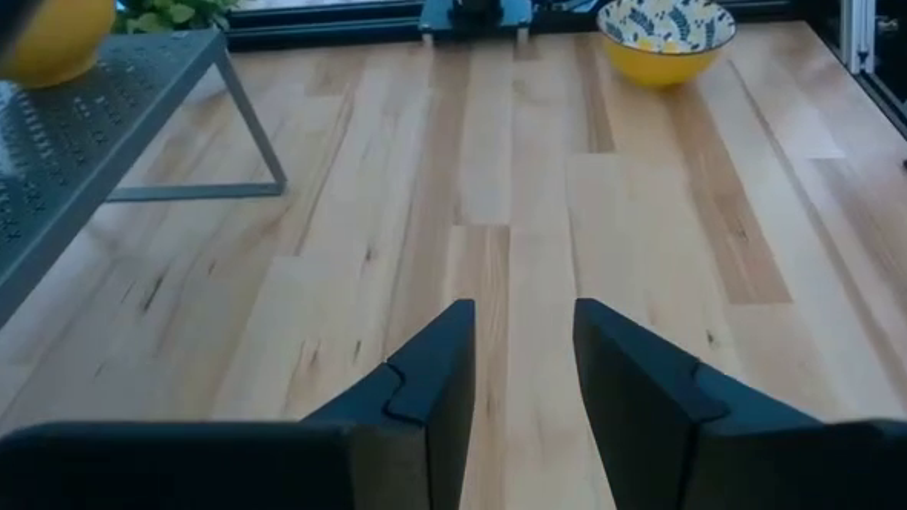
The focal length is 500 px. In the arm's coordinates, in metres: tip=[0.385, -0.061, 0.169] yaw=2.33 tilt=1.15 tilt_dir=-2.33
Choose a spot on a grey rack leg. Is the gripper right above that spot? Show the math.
Grey rack leg: at (269, 188)
Going straight down, the gripper lands: below the picture
Gap right in the picture ≈ -0.209 m
Gap up in the picture ≈ 0.264 m
Picture right, in the arm's axes = (cos(yaw), sin(yaw)) = (cos(2.33), sin(2.33)) = (-0.688, 0.725)
Picture up, in the arm's axes = (-sin(yaw), cos(yaw)) = (-0.725, -0.688)
Move = gap right · picture right + gap up · picture up = -0.209 · (-0.688, 0.725) + 0.264 · (-0.725, -0.688) = (-0.048, -0.333) m
New position = tip + move = (0.385, -0.061) + (-0.048, -0.333) = (0.337, -0.394) m
Distance to move = √((-0.048)² + (-0.333)²) = 0.336 m
Lined up (within 0.02 m)? 0.336 ≥ 0.02, so no
